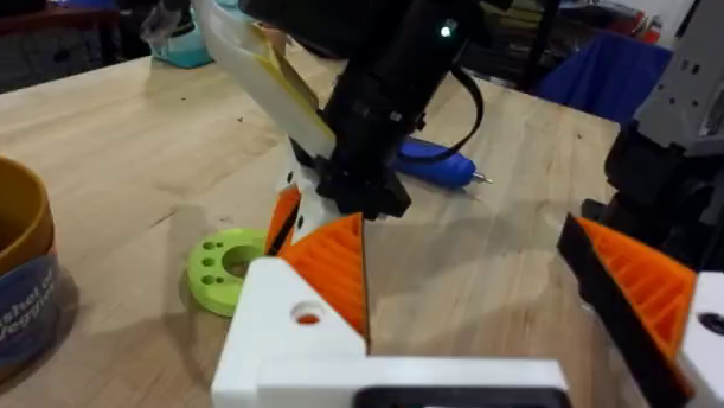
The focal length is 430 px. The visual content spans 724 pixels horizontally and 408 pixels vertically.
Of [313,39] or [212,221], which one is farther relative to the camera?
[212,221]

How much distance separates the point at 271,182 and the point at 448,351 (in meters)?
0.258

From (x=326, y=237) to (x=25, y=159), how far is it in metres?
0.432

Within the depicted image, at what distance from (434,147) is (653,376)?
0.435 meters

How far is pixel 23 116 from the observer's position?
0.494 m

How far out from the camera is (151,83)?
0.619 meters

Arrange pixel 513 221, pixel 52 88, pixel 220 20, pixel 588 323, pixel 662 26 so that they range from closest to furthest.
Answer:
pixel 220 20
pixel 588 323
pixel 513 221
pixel 52 88
pixel 662 26

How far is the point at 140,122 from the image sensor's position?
0.527 m

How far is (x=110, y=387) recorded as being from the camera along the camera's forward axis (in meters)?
0.268

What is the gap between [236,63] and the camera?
241 millimetres

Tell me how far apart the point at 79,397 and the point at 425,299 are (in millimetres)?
257

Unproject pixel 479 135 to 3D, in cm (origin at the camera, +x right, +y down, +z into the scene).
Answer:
(18.6, -10.8, 68.4)

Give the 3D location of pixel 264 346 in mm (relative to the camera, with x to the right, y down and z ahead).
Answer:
(-23, 33, 100)

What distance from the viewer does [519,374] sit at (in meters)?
0.087

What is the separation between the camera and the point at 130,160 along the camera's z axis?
0.462m

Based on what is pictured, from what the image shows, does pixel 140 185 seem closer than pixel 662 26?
Yes

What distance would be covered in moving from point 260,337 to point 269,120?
521 mm

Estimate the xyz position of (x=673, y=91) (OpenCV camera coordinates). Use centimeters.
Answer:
(24.5, -8.8, 34.0)

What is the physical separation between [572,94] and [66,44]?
7.622ft

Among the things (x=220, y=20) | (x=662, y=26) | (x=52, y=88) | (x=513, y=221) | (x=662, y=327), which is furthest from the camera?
(x=662, y=26)

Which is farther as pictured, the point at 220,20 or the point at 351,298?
the point at 220,20

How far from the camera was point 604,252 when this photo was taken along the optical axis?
0.461ft

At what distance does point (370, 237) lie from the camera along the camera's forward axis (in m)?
0.431
